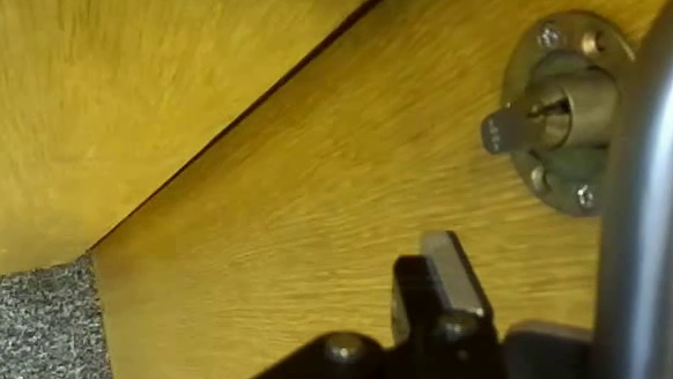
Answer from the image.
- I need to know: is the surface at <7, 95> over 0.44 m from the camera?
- Nope.
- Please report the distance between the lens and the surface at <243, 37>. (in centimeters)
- About 23.3 cm.
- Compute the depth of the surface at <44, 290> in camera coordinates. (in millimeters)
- About 1000 mm.
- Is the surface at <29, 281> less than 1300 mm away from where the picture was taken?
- Yep.
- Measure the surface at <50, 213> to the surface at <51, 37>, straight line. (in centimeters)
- About 33.0 cm.
